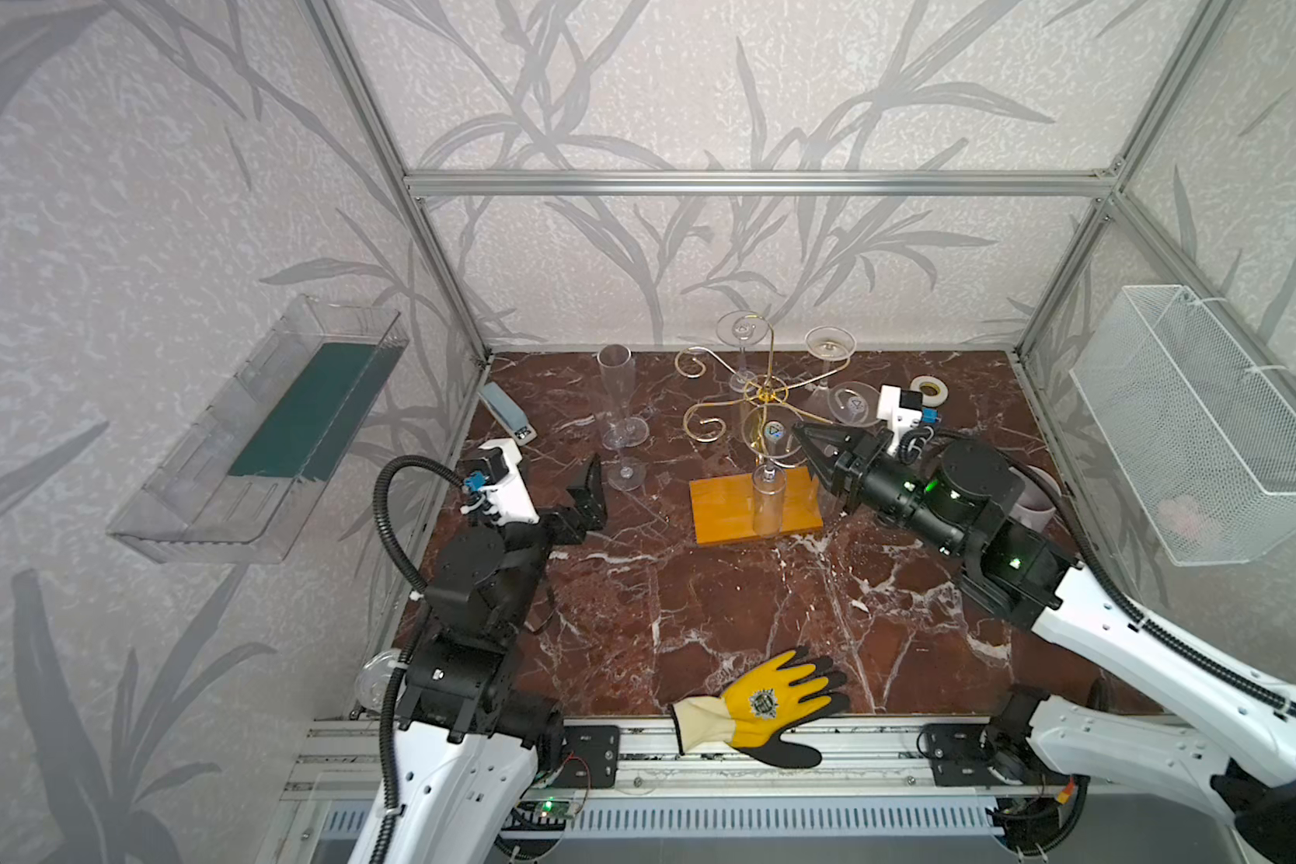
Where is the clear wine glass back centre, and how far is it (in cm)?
(743, 330), 78.8 cm
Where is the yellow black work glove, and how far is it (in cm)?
(796, 688), 79.0 cm
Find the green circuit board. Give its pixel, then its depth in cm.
(559, 809), 71.4 cm
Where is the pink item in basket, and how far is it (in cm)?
(1174, 513), 75.3 cm
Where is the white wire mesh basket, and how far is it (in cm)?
(1223, 465), 63.7 cm
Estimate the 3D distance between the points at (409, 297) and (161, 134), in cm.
45.8
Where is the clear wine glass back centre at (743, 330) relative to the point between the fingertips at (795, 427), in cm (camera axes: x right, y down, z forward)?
-5.5, -12.7, 14.5
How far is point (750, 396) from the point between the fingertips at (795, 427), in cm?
11.0
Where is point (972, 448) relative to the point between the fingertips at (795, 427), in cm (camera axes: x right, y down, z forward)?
14.1, 1.2, -13.8
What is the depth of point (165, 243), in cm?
58.1
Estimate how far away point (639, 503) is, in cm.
100.3
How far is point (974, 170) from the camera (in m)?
0.975
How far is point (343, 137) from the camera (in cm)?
84.8
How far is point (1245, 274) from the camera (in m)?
0.761
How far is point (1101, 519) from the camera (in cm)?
103.2
